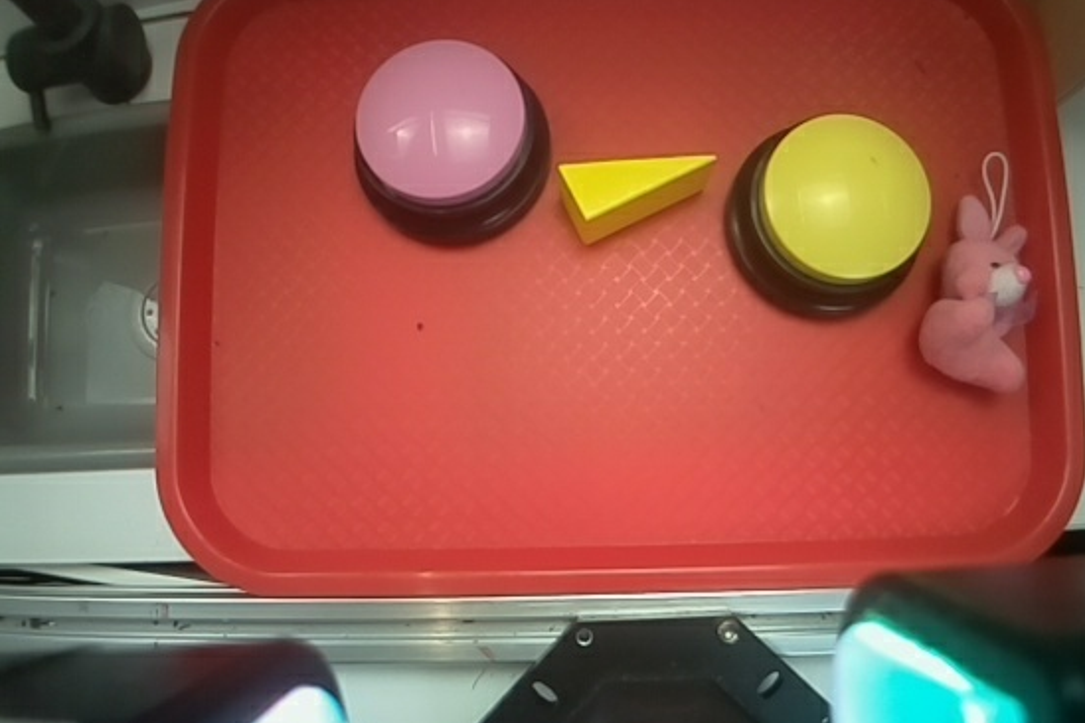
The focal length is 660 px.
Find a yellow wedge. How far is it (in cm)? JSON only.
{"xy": [631, 192], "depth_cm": 26.6}
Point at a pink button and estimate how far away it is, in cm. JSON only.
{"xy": [447, 137], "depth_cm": 26.0}
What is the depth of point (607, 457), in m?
0.29
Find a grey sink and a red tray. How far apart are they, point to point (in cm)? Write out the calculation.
Grey sink: pixel (76, 299), depth: about 28.5 cm
Red tray: pixel (591, 565), depth: about 28.0 cm
Gap in the image plane: about 26.9 cm
Depth gap = 28.5 - 28.0 = 0.5 cm
Total distance = sqrt(gap in the image plane^2 + depth gap^2) = sqrt(26.9^2 + 0.5^2) = 26.9 cm
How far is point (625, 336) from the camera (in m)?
0.29
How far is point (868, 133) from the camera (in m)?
0.26
